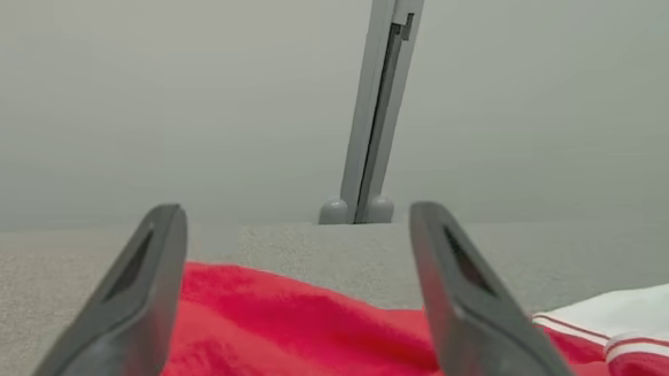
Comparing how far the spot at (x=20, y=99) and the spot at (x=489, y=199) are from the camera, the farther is the spot at (x=489, y=199).
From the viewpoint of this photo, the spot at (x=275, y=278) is 35.5 centimeters away.
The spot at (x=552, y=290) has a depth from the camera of 43.8 centimeters.
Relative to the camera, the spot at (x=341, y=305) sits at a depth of 33.7 centimeters.
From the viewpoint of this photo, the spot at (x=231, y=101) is 69.2 centimeters away.
